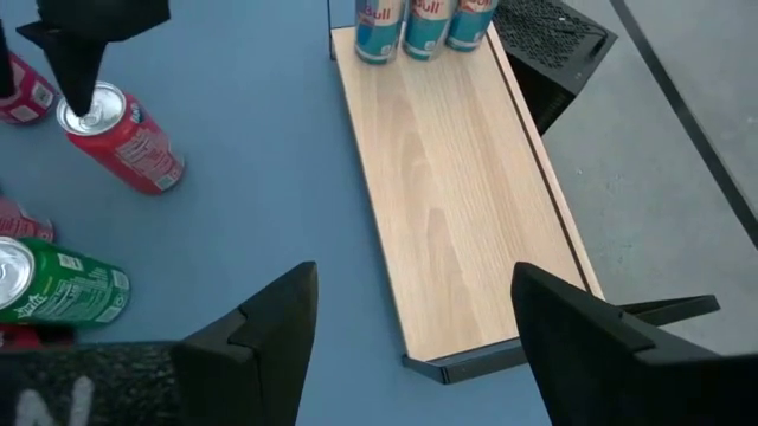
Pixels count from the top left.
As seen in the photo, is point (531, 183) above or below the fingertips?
above
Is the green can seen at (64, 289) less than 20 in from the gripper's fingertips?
yes
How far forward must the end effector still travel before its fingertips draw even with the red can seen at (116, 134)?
roughly 23.7 cm
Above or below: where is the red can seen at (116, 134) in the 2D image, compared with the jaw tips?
above
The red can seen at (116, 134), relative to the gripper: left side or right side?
left
